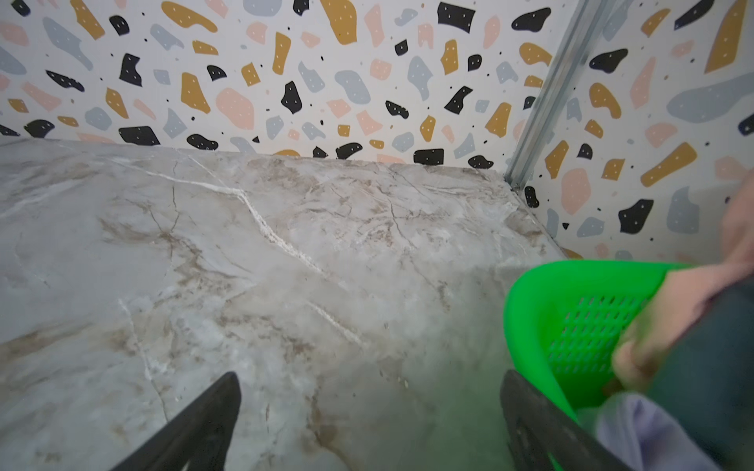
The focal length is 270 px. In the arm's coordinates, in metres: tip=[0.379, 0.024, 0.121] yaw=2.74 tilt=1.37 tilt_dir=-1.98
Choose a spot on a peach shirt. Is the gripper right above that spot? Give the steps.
Peach shirt: at (672, 314)
Going straight down, the gripper lands at: (354, 469)
Error right in the picture ≈ 0.178 m
Error up in the picture ≈ 0.049 m
Picture right, in the arm's axes = (cos(yaw), sin(yaw)) = (cos(2.74), sin(2.74)) = (-0.920, 0.391)
Picture up, in the arm's axes = (-sin(yaw), cos(yaw)) = (-0.391, -0.920)
Move = error right × picture right + error up × picture up = 0.178 × (-0.920, 0.391) + 0.049 × (-0.391, -0.920) = (-0.183, 0.025) m
New position = tip + move = (0.379, 0.024) + (-0.183, 0.025) = (0.196, 0.049) m
Distance to move = √((-0.183)² + 0.025²) = 0.185 m
Lined up (within 0.02 m)? 0.185 ≥ 0.02, so no
